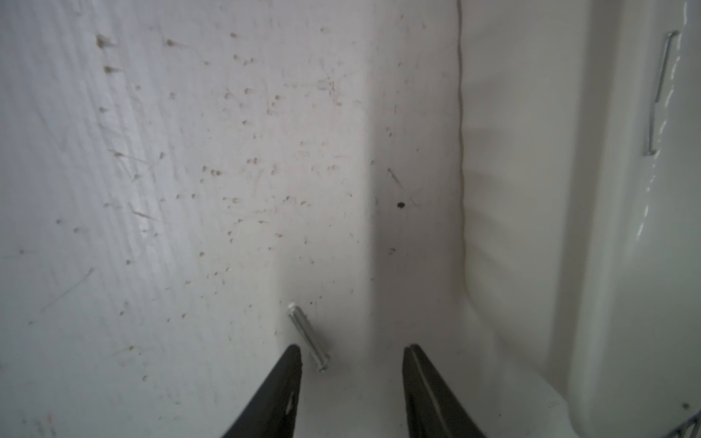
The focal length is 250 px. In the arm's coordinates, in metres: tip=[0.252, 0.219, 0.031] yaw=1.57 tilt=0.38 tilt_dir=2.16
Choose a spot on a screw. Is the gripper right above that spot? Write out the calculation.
Screw: pixel (295, 314)
Where the gripper would land: (337, 319)
Gap right in the image ≈ -0.019 m
Gap up in the image ≈ 0.007 m
Image right, in the arm's axes = (cos(yaw), sin(yaw)) = (cos(1.57), sin(1.57)) = (0.001, 1.000)
Image up, in the arm's axes = (-sin(yaw), cos(yaw)) = (-1.000, 0.001)
Move = gap right × image right + gap up × image up = -0.019 × (0.001, 1.000) + 0.007 × (-1.000, 0.001) = (-0.007, -0.019) m
New position = tip + move = (0.252, 0.219) + (-0.007, -0.019) = (0.245, 0.200) m
Distance to move = √((-0.007)² + (-0.019)²) = 0.02025 m
Lined up (within 0.02 m)? 0.02025 ≥ 0.02, so no
